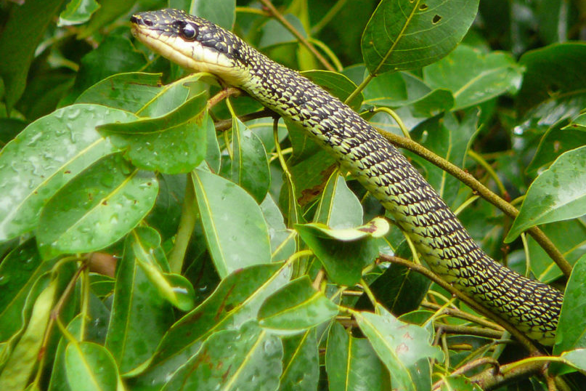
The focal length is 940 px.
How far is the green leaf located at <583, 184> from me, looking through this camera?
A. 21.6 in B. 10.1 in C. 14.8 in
B. 10.1 in
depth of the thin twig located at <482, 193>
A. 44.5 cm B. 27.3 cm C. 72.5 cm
B. 27.3 cm
